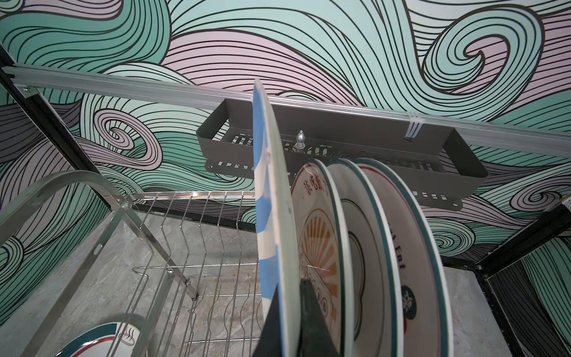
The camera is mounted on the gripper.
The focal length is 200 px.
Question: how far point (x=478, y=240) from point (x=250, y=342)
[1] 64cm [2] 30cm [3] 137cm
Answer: [1]

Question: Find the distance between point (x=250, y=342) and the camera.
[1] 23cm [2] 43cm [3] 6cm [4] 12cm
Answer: [2]

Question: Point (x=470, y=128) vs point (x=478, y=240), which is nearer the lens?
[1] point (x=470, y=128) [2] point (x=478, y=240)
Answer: [1]

